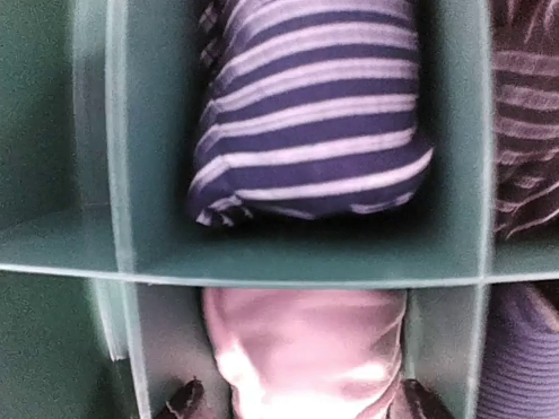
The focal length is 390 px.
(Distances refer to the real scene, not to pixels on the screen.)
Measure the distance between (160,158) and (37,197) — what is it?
64 mm

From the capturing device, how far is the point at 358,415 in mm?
86

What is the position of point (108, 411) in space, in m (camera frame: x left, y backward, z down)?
(0.071, -0.134, 0.082)

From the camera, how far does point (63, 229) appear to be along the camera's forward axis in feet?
0.306

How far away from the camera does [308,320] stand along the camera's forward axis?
83 millimetres

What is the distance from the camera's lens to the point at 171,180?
0.252 feet

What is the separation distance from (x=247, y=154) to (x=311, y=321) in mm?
40

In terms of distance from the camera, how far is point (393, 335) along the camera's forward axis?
8.5cm

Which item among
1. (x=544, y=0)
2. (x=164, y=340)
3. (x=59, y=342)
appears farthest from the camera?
(x=59, y=342)

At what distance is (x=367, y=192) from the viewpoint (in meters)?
0.064

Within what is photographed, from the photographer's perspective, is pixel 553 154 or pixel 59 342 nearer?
pixel 553 154

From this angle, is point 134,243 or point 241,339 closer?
point 134,243

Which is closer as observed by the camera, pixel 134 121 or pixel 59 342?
pixel 134 121

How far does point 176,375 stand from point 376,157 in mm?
66

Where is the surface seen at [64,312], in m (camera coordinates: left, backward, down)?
(0.077, -0.121, 0.036)

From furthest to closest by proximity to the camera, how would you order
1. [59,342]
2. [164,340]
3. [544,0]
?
[59,342] > [164,340] > [544,0]

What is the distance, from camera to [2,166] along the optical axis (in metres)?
0.092

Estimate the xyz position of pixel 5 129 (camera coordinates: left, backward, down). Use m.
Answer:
(0.080, -0.092, -0.024)

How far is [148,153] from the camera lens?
0.069 meters

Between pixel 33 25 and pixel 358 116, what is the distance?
0.105m

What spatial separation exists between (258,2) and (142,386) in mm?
80

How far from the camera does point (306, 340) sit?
0.084m
